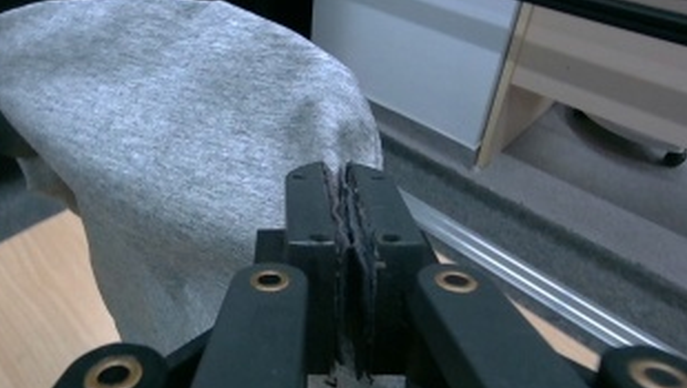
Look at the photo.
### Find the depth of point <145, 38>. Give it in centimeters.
Roughly 14.2 cm.

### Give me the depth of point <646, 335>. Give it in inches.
Estimated at 47.1 in.

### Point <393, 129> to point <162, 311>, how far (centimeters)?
About 164.5 cm.

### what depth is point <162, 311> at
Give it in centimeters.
The depth is 16.6 cm.

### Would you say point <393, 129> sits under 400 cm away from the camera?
yes

